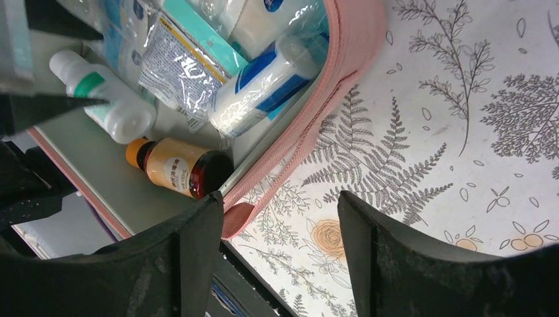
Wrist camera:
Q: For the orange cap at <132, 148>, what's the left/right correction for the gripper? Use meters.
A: Something like 0.138 meters to the left.
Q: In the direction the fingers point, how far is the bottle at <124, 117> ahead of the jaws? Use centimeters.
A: That'd be 10.6 centimeters.
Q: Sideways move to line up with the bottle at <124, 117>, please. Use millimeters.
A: Just about 136 millimeters to the left.
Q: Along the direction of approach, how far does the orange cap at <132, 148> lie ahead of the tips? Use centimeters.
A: I'd say 9.6 centimeters.
